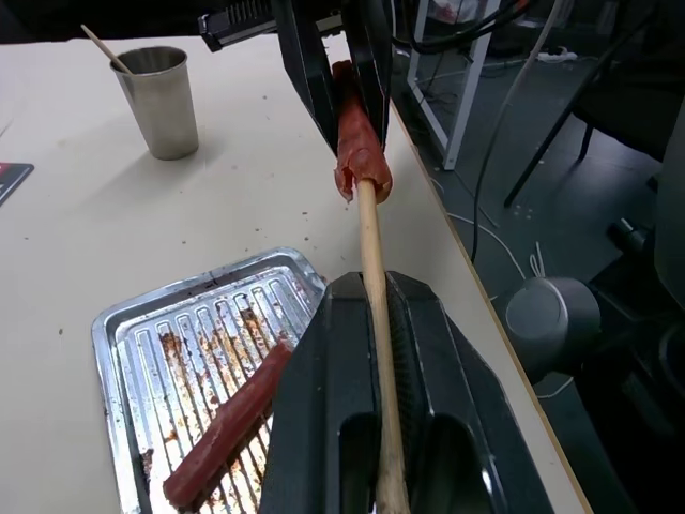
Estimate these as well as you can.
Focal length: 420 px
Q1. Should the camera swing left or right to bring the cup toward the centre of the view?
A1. Left.

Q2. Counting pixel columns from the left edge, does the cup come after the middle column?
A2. No.

